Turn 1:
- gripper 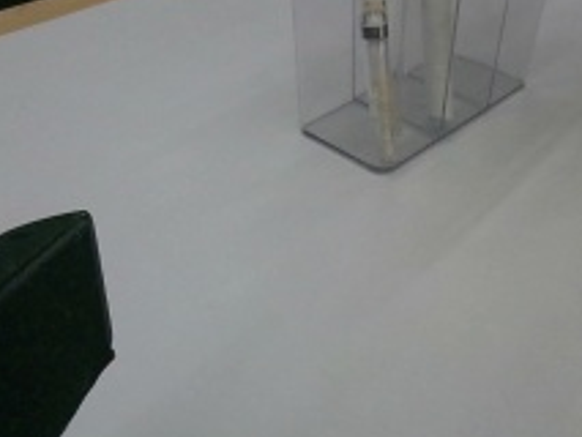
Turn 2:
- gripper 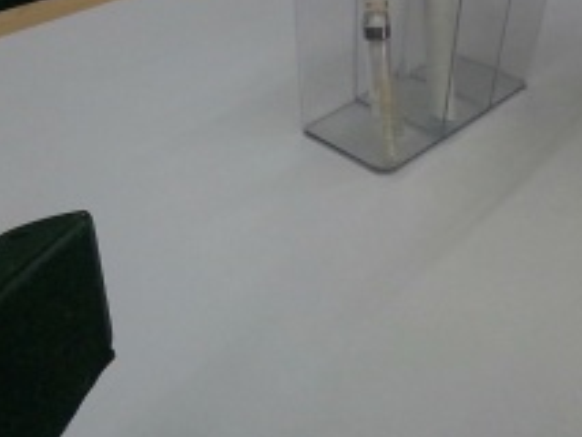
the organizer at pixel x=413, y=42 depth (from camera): 0.242 metres
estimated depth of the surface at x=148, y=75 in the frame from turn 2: 0.367 metres
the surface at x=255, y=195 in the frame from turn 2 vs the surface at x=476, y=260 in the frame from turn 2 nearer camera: The surface at x=476, y=260 in the frame from turn 2
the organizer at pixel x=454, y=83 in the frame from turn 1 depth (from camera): 0.278 metres
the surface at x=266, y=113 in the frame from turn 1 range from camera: 0.325 metres
